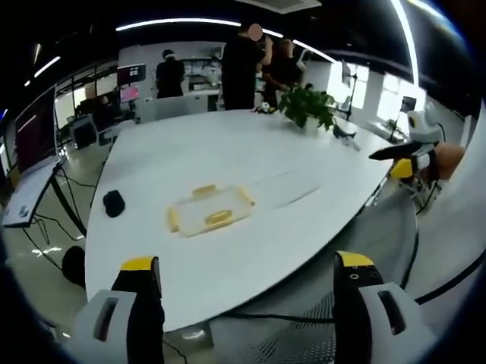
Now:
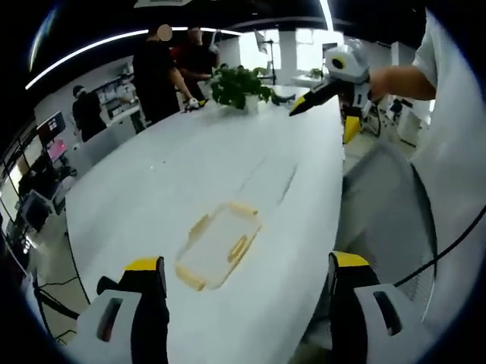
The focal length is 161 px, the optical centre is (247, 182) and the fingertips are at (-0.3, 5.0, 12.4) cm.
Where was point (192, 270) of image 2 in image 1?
[179, 217]
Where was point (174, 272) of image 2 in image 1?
[165, 212]
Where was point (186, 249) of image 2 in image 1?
[186, 202]
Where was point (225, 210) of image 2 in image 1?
[232, 191]
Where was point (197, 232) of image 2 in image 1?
[201, 195]
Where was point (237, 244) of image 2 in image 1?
[219, 212]
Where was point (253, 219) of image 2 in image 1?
[248, 207]
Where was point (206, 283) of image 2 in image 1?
[180, 230]
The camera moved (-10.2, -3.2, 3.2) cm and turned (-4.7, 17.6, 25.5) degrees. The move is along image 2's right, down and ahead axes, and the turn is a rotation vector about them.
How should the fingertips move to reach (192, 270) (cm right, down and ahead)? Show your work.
In image 1: (179, 217)
Lens distortion: too large to triangulate
Depth ~ 25.8 cm
Right of the camera ~ -10.3 cm
Down from the camera ~ 16.6 cm
Offset = (right, down, depth) - fingertips = (-10.3, 16.6, 25.8) - (-0.3, 5.0, 12.4) = (-10.0, 11.6, 13.4) cm
Between the fingers? no
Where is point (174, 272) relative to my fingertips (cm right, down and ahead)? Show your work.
In image 1: (165, 212)
Lens distortion: too large to triangulate
Depth ~ 25.3 cm
Right of the camera ~ -14.1 cm
Down from the camera ~ 17.5 cm
Offset = (right, down, depth) - fingertips = (-14.1, 17.5, 25.3) - (-0.3, 5.0, 12.4) = (-13.8, 12.5, 12.9) cm
Between the fingers? no
